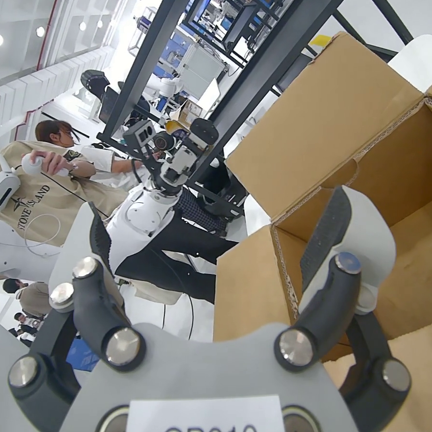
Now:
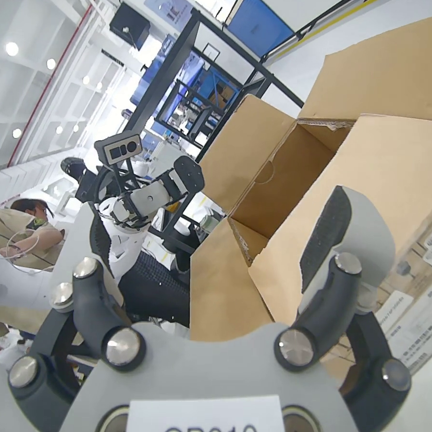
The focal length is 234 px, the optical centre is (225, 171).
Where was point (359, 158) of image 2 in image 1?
out of view
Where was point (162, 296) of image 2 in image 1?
[188, 232]
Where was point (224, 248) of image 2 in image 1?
[263, 283]
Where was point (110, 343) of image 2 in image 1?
on the gripper
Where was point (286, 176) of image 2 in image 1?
[373, 182]
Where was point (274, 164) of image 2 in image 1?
[360, 164]
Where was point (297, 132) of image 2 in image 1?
[417, 117]
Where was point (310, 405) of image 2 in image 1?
on the gripper
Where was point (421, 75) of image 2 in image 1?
out of view
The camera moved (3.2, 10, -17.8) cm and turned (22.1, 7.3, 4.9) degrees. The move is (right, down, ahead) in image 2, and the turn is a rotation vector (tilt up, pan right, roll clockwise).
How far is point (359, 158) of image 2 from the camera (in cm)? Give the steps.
Match in image 1: out of view, so can't triangulate
Depth by eye ≈ 23.4 cm
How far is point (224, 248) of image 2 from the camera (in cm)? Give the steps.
Match in image 1: (263, 283)
Lens distortion: small
Corrected for the turn = (263, 283) rotated by (-22.1, -7.3, -4.9) degrees = (257, 420)
Parallax in y = 420 − 248 = 172 px
Pixels from centre = 420 − 171 = 249 px
Depth = (focal length × move down − pixels from centre × move ahead) / parallax = (234 × 10 − 249 × (-17.8)) / 172 = (2340 − (-4432.2)) / 172 = 6772.2 / 172 = 39.4 cm
